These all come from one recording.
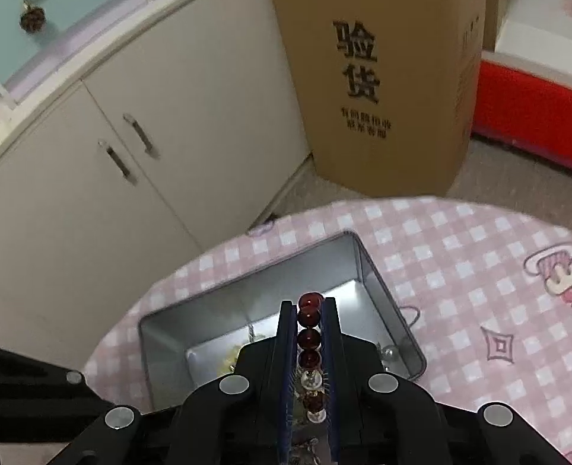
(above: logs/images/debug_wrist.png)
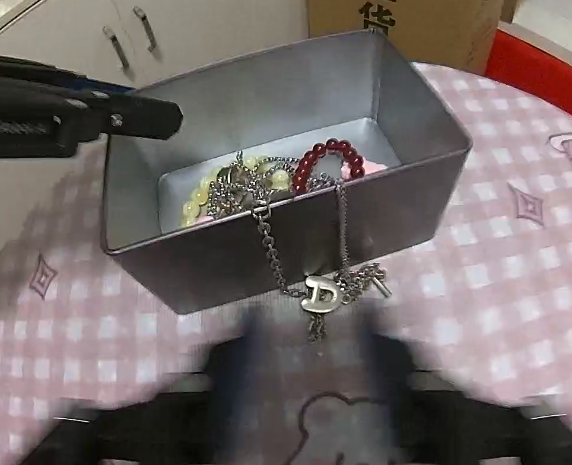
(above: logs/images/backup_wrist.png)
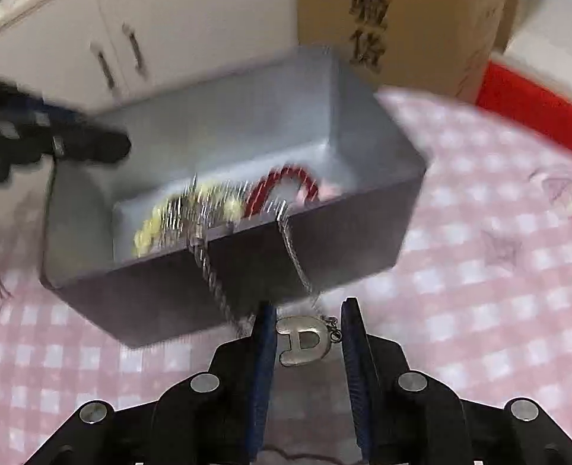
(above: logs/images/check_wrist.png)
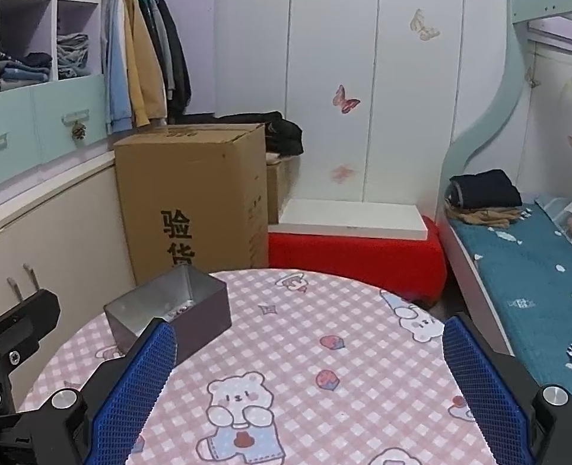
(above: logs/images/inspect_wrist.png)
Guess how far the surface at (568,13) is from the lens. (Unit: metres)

It's about 0.796m away.

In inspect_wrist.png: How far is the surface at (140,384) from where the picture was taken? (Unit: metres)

It's roughly 0.089m from the lens.

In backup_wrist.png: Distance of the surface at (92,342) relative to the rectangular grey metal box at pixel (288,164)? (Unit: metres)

Straight line: 0.149m.

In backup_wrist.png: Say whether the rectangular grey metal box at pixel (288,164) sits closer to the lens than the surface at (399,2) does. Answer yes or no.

Yes.

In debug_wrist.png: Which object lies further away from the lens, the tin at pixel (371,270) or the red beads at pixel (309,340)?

The tin is farther.

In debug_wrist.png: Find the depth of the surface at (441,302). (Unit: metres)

The surface at (441,302) sits about 0.239m away.

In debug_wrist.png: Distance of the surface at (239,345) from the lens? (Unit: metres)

0.256m, roughly.

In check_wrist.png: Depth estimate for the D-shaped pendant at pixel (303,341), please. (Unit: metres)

0.128m from the camera.

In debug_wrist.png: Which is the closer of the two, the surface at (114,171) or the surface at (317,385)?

The surface at (317,385), I think.

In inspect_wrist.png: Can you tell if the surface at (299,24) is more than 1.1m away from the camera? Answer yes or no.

Yes.

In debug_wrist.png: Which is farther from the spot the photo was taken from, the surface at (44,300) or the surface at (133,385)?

Farther: the surface at (44,300)

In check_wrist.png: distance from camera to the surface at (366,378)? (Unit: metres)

I'd estimate 0.078m.

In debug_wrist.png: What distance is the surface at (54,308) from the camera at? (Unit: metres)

0.648m from the camera.

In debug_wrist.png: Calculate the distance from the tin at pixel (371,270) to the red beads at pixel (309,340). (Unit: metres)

About 0.090m.

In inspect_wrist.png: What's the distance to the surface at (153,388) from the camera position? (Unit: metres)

Close to 0.096m.

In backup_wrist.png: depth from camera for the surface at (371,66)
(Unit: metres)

Somewhere near 0.189m.

